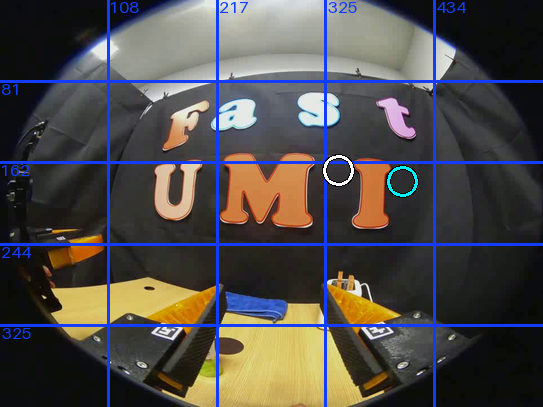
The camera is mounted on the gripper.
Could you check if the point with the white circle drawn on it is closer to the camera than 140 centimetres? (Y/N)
Y
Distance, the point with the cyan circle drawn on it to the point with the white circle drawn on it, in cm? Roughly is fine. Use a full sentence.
The Euclidean distance from the point with the cyan circle drawn on it to the point with the white circle drawn on it measures 26 centimetres.
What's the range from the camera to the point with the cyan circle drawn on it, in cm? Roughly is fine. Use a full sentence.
The distance between the lens and the point with the cyan circle drawn on it is 54 centimetres.
